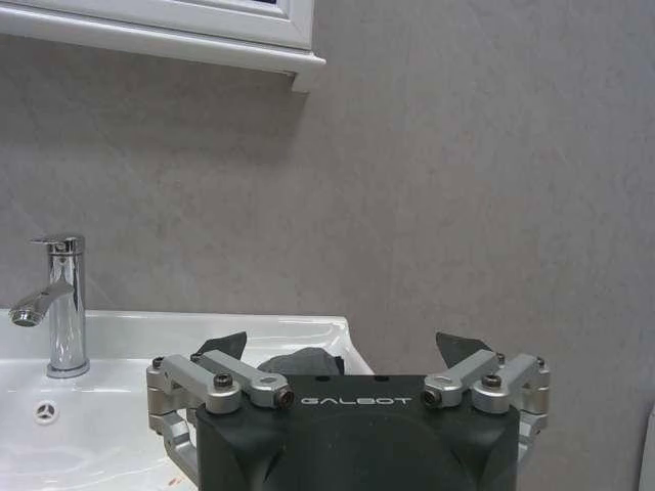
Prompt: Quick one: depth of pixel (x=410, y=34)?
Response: 66.6 cm

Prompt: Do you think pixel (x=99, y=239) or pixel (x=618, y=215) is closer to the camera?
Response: Pixel (x=99, y=239)

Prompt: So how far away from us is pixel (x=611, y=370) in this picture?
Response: 81.9 cm

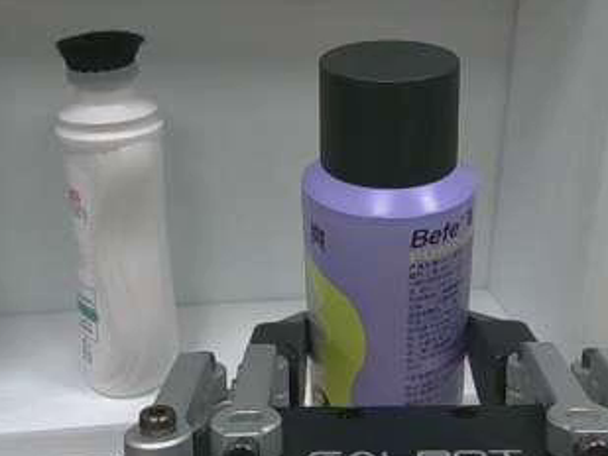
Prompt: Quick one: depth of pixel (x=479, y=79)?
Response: 37.7 cm

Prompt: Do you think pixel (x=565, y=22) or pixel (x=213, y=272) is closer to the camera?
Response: Pixel (x=565, y=22)

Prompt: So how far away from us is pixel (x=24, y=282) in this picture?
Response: 39.0 cm

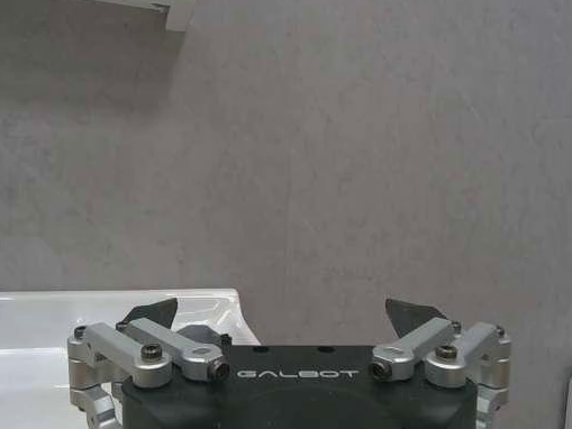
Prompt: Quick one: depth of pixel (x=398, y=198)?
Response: 74.2 cm

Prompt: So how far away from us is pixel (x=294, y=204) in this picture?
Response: 68.1 cm

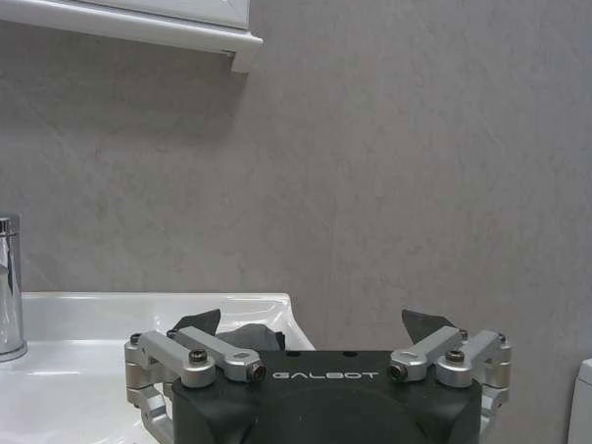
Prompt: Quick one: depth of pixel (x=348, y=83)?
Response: 67.4 cm

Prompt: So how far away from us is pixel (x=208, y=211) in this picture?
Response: 62.9 cm

